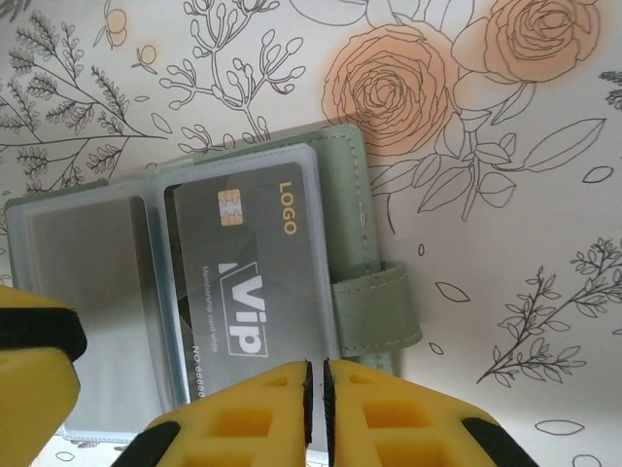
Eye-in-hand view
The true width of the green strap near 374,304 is 2.3 centimetres.
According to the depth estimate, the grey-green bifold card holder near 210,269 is 12.3 centimetres from the camera.
